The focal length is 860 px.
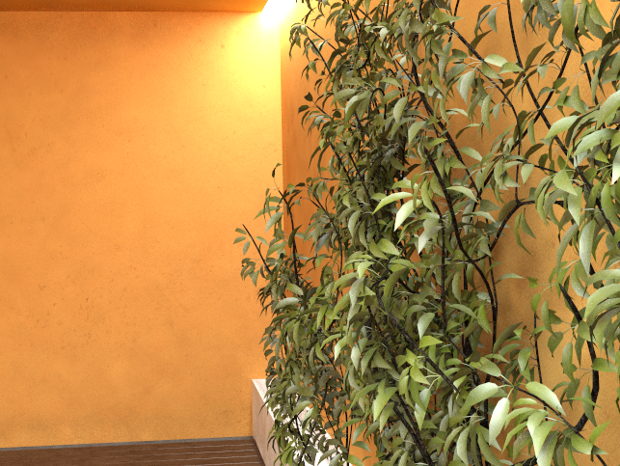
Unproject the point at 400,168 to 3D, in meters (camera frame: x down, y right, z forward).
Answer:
(-0.17, 0.23, 2.22)

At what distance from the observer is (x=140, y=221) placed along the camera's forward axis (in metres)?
5.90

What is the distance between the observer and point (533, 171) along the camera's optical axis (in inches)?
80.8

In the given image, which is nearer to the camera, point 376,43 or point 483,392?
point 483,392

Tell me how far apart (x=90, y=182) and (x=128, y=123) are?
0.49 meters

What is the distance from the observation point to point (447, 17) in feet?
5.42

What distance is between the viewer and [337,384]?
3042mm

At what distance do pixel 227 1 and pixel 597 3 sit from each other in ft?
13.8

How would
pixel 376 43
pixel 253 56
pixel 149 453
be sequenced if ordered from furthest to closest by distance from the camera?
1. pixel 253 56
2. pixel 149 453
3. pixel 376 43

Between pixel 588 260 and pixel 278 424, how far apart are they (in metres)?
1.58

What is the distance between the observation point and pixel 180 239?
5.96 m

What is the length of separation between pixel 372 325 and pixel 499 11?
966mm

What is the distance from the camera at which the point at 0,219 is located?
5.74 meters

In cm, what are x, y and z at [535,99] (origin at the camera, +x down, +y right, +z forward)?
(-28, 48, 185)

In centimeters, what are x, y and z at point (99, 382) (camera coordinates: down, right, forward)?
(104, -146, 589)

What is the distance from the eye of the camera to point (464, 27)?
2.47 metres

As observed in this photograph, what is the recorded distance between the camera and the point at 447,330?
174cm

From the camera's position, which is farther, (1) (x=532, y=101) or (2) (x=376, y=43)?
(2) (x=376, y=43)

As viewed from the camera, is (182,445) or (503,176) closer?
(503,176)

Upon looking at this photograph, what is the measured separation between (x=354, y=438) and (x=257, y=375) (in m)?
3.79

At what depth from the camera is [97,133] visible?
5.84 meters

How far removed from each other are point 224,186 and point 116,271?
3.15ft

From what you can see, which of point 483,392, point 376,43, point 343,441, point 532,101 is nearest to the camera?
point 483,392
